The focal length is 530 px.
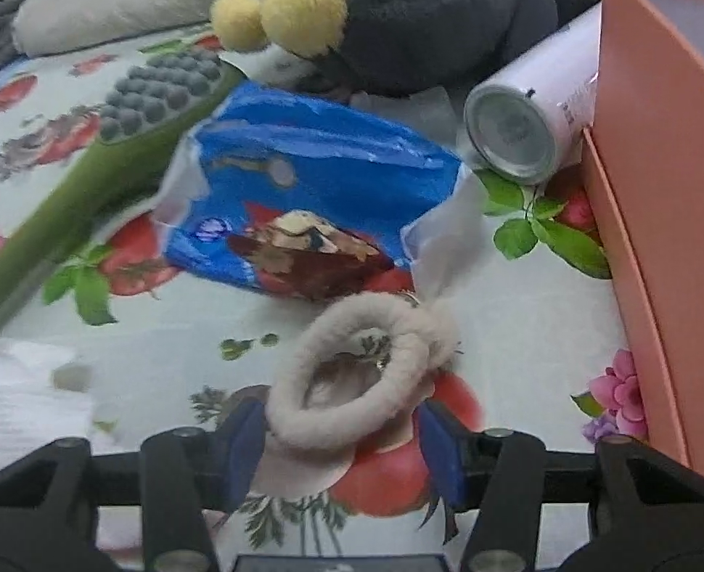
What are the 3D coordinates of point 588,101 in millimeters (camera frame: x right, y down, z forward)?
(123, -95, 249)

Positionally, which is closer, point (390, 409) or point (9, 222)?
point (390, 409)

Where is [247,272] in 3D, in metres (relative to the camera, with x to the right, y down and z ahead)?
(-0.050, -0.006, 0.255)

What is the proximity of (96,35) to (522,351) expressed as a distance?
1.856ft

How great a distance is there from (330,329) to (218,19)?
250 mm

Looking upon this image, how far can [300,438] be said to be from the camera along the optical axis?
192 mm

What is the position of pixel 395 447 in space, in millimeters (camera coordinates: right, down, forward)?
(17, 60, 195)

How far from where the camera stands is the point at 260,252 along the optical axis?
8.38 inches

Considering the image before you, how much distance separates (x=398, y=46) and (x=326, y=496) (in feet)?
0.73

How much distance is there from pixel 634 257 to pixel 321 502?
154mm

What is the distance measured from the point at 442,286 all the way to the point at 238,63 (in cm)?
28.8

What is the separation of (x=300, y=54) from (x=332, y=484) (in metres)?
0.21

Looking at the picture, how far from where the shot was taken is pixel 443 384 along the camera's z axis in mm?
209

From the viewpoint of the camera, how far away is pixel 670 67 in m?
0.14

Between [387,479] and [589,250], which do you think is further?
[589,250]

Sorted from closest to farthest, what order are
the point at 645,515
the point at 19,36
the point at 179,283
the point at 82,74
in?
the point at 645,515 < the point at 179,283 < the point at 82,74 < the point at 19,36

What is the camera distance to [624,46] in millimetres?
183

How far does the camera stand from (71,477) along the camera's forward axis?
2.84 inches

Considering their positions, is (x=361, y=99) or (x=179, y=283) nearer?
(x=179, y=283)

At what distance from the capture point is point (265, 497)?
188mm

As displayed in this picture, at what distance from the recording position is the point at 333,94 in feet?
1.20

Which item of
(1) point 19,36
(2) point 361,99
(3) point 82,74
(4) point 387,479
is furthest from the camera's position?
(1) point 19,36

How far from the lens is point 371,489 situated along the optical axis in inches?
7.28
